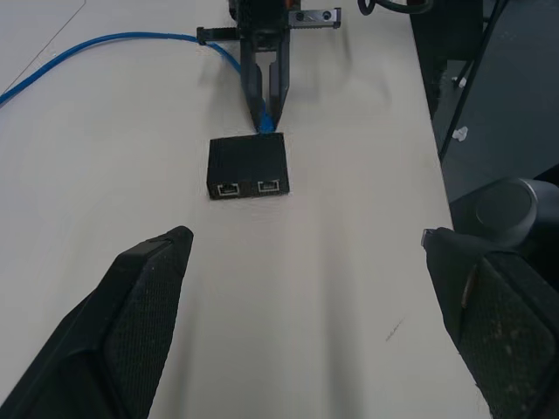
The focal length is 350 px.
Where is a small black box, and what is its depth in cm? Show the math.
Pixel: (247, 166)
Opposite edges: (208, 170), (285, 163)
Span in pixels = √((285 - 208)² + (170 - 163)²) = 77 px
Physical span ≈ 5.5 cm
Distance from the camera = focal length × physical span / span in pixels = 350 × 5.5 / 77 = 25.0 cm
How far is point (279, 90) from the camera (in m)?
0.258
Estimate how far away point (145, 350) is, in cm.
7.0
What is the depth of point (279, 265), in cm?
21.4
